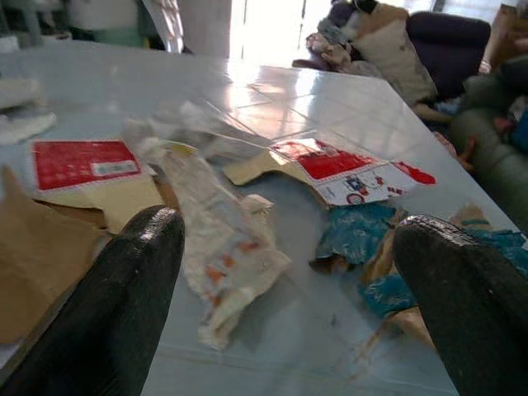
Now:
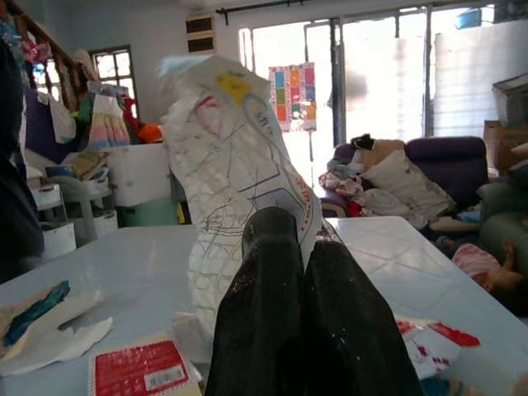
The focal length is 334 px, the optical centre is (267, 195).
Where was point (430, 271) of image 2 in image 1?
[401, 129]
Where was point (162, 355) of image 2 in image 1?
[112, 151]
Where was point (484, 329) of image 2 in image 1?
[438, 180]
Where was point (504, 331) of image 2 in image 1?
[455, 183]
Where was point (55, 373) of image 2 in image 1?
out of view
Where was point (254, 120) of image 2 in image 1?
out of view
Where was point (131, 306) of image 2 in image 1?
[81, 110]
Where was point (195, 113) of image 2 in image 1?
out of view
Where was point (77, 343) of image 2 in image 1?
[16, 131]
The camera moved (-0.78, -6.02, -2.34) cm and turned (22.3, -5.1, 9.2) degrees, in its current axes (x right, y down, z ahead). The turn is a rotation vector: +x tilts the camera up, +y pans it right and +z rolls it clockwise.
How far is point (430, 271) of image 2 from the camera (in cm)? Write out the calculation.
Same point in image 1: (401, 129)
Lens distortion: small
Without the rotation = (401, 129) rotated by (-22.3, 5.1, -9.2) degrees = (433, 236)
Shift in y = 236 - 271 = -35 px
Pixels from centre = 236 - 195 = 41 px
Depth = (focal length * move down - pixels from centre * move ahead) / shift = (334 * (-6.02) - 41 * (-2.34)) / (-35) = (-2010.68 - (-95.94)) / (-35) = -1914.74 / (-35) = 54.7 cm
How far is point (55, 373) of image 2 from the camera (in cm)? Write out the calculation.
Same point in image 1: out of view, so can't triangulate
Depth by eye ~ 34.7 cm
